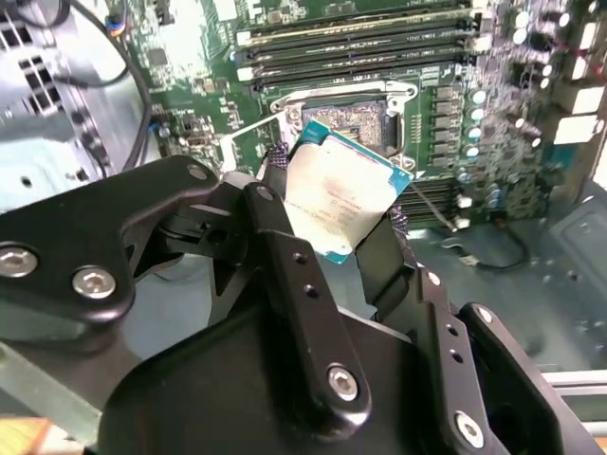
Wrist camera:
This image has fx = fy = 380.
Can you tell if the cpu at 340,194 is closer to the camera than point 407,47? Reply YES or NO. YES
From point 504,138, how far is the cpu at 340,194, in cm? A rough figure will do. Estimated: 20 cm.
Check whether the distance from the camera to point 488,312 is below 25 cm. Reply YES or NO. YES
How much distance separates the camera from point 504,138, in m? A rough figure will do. About 0.28 m from the camera.
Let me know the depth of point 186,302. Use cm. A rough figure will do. About 29 cm from the camera.
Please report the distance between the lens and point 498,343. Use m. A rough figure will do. Around 0.10 m.
